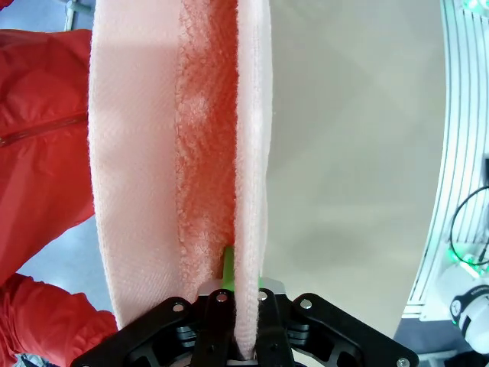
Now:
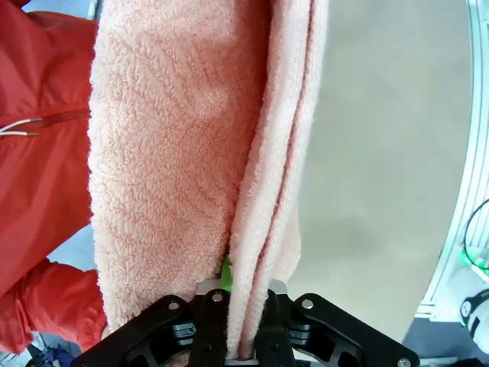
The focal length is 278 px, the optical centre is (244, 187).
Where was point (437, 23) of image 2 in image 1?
[405, 11]
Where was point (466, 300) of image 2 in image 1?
[456, 298]
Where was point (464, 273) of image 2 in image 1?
[453, 270]
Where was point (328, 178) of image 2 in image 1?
[296, 183]
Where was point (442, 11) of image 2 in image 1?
out of view
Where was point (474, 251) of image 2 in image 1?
[461, 247]
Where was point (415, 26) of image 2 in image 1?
[381, 16]
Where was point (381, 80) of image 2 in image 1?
[346, 76]
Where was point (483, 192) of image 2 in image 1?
[468, 185]
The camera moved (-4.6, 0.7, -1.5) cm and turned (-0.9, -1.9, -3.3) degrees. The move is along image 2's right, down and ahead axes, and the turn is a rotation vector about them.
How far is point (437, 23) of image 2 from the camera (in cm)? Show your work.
Same point in image 1: (405, 11)
Lens distortion: too large to triangulate
Depth ≈ 35.8 cm
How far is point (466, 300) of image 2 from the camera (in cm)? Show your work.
Same point in image 1: (456, 298)
Lens distortion: too large to triangulate
Depth ≈ 48.6 cm
